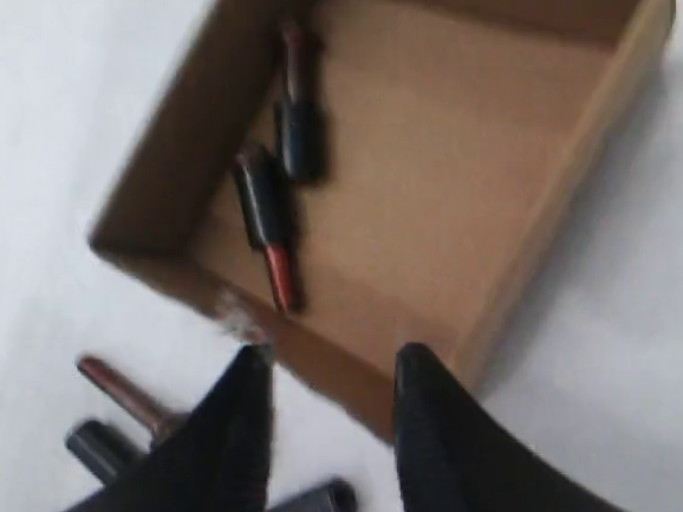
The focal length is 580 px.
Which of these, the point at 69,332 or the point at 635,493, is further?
the point at 69,332

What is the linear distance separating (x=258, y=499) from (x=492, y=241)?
12.9cm

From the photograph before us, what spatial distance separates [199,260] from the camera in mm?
249

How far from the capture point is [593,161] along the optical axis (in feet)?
0.602

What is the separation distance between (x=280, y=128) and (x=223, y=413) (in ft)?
0.511

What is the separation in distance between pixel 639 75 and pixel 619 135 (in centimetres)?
2.5

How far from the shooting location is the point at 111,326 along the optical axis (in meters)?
0.267

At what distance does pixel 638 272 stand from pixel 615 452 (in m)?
0.057

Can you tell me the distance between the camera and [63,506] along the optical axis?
0.894ft

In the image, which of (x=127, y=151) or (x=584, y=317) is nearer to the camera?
(x=584, y=317)

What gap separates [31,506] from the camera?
0.280 m

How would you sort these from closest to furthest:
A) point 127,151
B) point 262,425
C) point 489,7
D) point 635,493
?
point 262,425 → point 635,493 → point 489,7 → point 127,151

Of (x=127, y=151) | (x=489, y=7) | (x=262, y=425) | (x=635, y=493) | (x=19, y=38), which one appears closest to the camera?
(x=262, y=425)

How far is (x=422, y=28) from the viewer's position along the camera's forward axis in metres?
0.217

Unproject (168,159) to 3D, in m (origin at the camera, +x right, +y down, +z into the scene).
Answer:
(-0.068, -0.038, 0.226)

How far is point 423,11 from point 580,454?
6.47 inches

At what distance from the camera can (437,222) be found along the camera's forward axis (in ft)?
0.687

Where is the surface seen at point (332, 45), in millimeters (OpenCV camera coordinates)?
(-4, -85, 231)

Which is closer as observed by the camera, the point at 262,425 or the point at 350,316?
the point at 262,425

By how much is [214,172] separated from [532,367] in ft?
0.481

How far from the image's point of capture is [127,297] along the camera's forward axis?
26.5cm

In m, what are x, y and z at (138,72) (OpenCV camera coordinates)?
(-0.096, -0.087, 0.273)

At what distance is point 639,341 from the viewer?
18.6 centimetres
